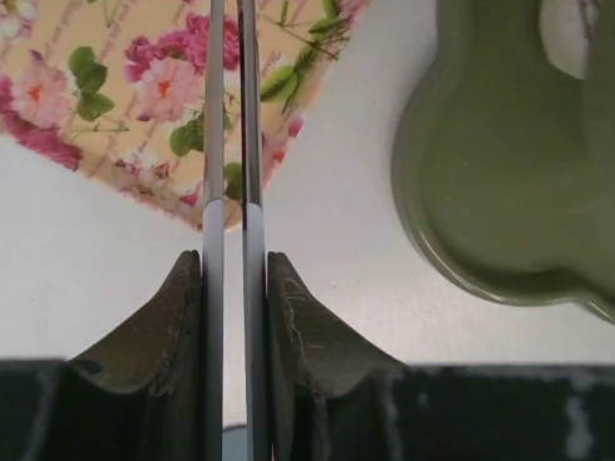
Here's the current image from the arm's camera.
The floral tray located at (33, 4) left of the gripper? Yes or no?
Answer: yes
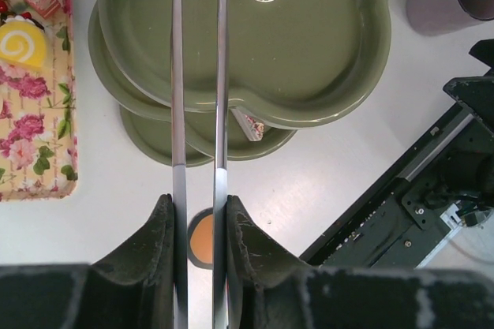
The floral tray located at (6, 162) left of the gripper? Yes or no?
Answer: yes
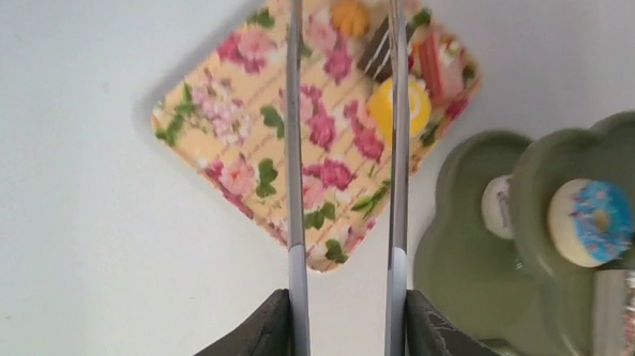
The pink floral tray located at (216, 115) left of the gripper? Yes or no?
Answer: yes
